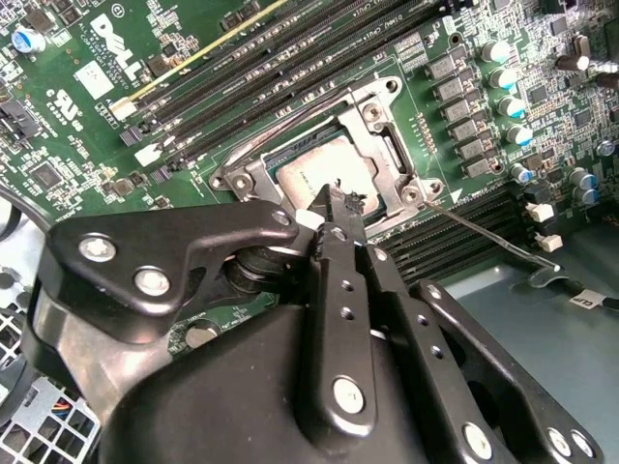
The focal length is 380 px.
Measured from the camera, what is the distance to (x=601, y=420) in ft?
0.46

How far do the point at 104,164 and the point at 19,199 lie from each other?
0.05 m

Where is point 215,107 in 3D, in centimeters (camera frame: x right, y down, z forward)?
(-4.2, -5.5, 17.2)

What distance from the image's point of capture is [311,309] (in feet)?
0.28

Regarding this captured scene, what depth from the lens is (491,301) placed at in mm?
209

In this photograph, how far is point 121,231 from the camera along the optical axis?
7.8 centimetres

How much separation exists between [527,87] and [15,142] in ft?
0.79

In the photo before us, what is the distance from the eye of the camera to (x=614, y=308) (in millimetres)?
169

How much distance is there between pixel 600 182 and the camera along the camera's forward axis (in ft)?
0.64

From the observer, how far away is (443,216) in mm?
203

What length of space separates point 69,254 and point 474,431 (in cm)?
7.7

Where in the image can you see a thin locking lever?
(484, 230)

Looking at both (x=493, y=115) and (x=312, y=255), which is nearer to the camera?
(x=312, y=255)

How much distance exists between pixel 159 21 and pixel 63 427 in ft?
0.77

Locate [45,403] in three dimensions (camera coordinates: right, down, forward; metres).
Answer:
(-0.156, 0.103, 0.225)

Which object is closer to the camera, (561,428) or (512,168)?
(561,428)

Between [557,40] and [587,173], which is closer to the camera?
[557,40]

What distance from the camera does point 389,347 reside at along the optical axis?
0.09 metres
